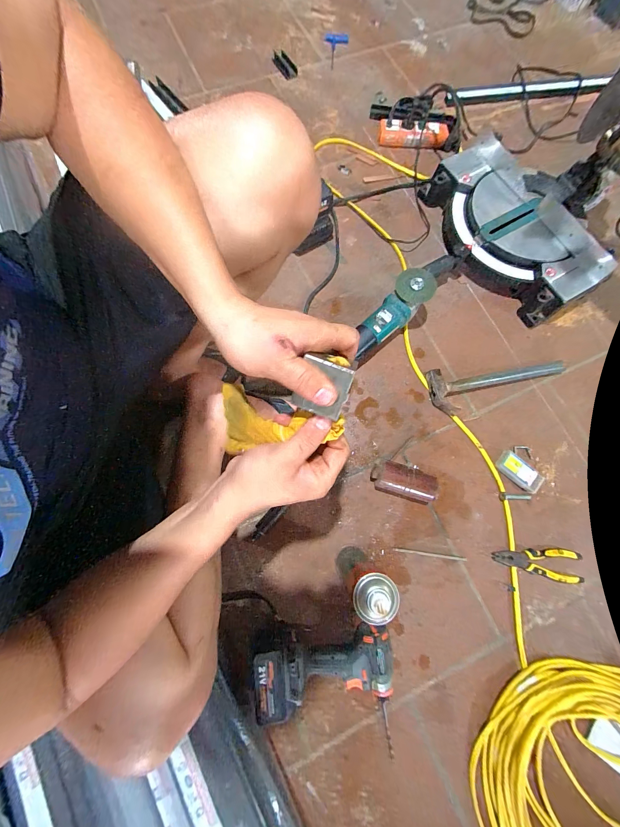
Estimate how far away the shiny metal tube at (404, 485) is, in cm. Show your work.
Edges: (371, 472), (438, 492)
True size ~ 14.3 cm
Size in pixels = sqrt((438 - 371)**2 + (492 - 472)**2) = 70 px
Focal length ~ 290 px
Depth = focal length * true size / size in pixels = 290 * 14.3 / 70 = 59.2 cm
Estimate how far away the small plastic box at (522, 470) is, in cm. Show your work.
Edges: (502, 452), (542, 485)
True size ~ 11.0 cm
Size in pixels = sqrt((542 - 502)**2 + (485 - 452)**2) = 52 px
Depth = focal length * true size / size in pixels = 290 * 11.0 / 52 = 61.3 cm
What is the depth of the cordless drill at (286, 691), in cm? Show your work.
Edges: (252, 690), (393, 690)
True size ~ 23.7 cm
Size in pixels = 393 - 252 = 141 px
Depth = focal length * true size / size in pixels = 290 * 23.7 / 141 = 48.7 cm
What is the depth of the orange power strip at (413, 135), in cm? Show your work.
Edges: (378, 133), (448, 136)
True size ~ 20.4 cm
Size in pixels = sqrt((448 - 378)**2 + (136 - 133)**2) = 70 px
Depth = focal length * true size / size in pixels = 290 * 20.4 / 70 = 84.5 cm
